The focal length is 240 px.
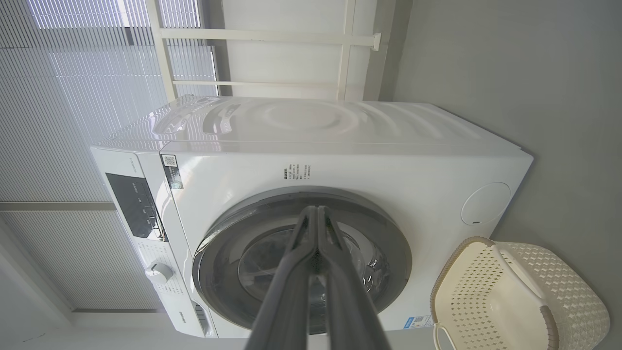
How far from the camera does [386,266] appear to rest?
48.5 cm

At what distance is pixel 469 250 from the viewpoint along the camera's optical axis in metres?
0.45

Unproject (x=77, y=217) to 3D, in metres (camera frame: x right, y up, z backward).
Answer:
(-1.291, -0.243, -1.291)

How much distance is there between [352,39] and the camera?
935mm

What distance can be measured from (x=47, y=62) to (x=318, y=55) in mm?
1128

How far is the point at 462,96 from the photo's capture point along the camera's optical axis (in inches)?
23.86

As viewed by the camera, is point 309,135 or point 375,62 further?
point 375,62

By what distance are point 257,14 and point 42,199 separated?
1.49 m

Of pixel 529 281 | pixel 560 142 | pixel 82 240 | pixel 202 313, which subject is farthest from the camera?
pixel 82 240

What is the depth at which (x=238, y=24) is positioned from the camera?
93.6 cm

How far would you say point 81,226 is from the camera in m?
1.33

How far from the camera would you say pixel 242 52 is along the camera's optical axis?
980 mm

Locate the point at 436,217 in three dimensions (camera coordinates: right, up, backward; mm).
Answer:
(252, -86, -463)

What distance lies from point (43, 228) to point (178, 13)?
1.46 metres

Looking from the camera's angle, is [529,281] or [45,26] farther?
[45,26]

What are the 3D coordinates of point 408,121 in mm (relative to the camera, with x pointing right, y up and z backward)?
(233, 122, -548)

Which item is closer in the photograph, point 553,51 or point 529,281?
point 529,281

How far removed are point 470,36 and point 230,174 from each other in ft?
2.20

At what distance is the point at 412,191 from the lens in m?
0.43

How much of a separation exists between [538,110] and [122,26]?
4.357ft

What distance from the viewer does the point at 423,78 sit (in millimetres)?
787

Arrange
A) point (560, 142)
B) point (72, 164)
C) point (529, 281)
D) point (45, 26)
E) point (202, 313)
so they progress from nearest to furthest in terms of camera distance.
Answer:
point (529, 281) < point (560, 142) < point (202, 313) < point (45, 26) < point (72, 164)

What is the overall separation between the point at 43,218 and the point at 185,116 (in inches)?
59.19
